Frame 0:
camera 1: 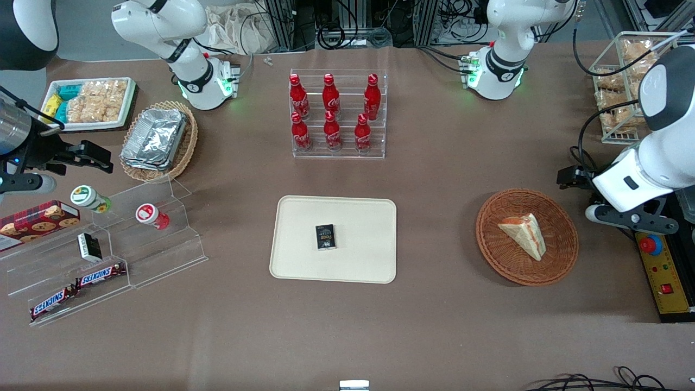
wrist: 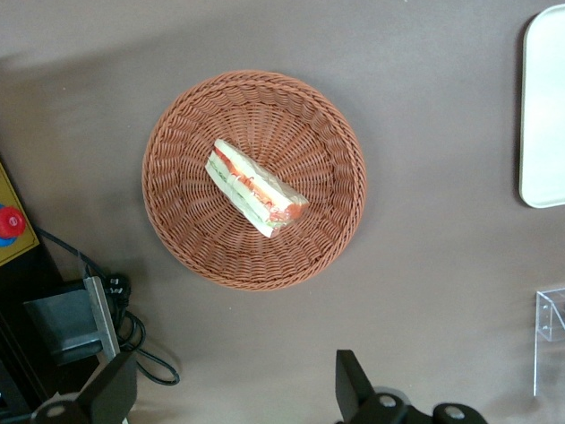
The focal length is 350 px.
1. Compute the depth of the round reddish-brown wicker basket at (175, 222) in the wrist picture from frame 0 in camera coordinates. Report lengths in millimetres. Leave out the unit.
491
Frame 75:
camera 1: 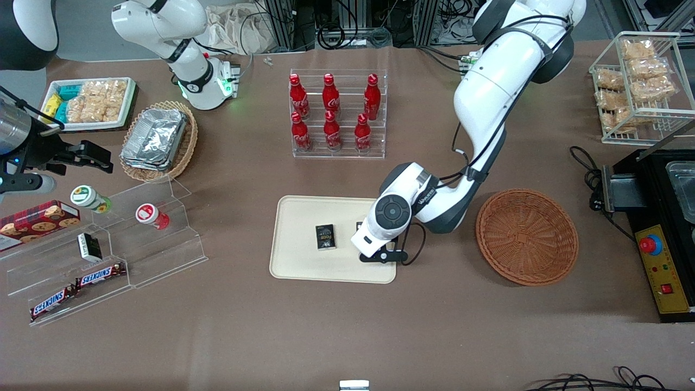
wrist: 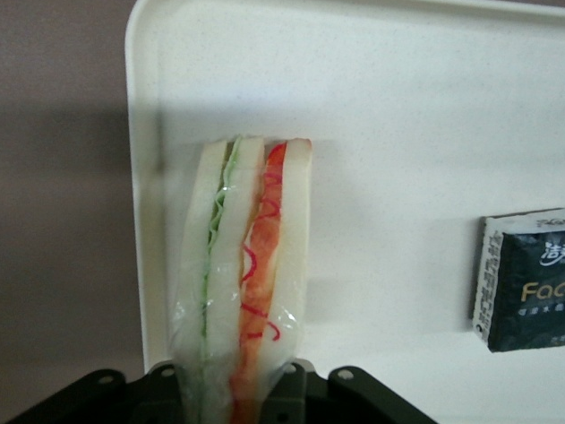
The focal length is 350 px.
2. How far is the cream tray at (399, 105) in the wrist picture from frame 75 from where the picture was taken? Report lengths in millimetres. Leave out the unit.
169
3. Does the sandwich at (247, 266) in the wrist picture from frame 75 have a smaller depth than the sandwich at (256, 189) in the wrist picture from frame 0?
Yep.
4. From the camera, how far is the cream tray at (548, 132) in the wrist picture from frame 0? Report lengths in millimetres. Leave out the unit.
481
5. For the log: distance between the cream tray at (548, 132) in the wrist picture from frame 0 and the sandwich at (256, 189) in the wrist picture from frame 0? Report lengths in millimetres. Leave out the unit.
418
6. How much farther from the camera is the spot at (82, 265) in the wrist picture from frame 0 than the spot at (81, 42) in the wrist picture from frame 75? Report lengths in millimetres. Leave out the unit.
376
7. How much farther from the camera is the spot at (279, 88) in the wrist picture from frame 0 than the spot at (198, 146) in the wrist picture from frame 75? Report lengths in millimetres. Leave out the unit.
245
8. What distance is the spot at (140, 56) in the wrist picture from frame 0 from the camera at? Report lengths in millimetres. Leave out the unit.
460
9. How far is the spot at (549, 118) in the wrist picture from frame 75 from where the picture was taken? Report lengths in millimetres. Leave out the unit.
174
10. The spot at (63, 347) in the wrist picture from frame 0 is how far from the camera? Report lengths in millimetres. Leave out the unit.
498
